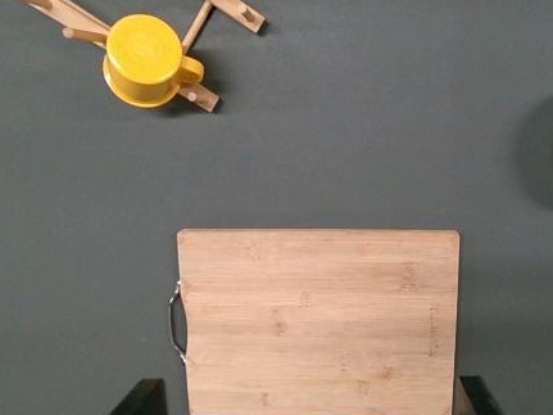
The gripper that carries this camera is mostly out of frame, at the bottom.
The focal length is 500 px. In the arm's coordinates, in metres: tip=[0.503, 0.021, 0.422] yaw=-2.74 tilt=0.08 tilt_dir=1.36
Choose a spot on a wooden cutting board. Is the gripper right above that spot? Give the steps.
Wooden cutting board: at (313, 324)
Where the gripper would land: (353, 218)
Error right in the image ≈ -0.050 m
Error up in the image ≈ -0.125 m
Image right, in the arm's axes = (cos(yaw), sin(yaw)) = (cos(-2.74), sin(-2.74)) = (-0.920, -0.391)
Image up, in the arm's axes = (-sin(yaw), cos(yaw)) = (0.391, -0.920)
Move = error right * image right + error up * image up = -0.050 * (-0.920, -0.391) + (-0.125) * (0.391, -0.920) = (-0.003, 0.135) m
Goal = tip + move = (0.503, 0.021) + (-0.003, 0.135) = (0.500, 0.156) m
Distance to move = sqrt((-0.003)^2 + 0.135^2) = 0.135 m
Lined up (within 0.02 m)? 0.135 >= 0.02, so no
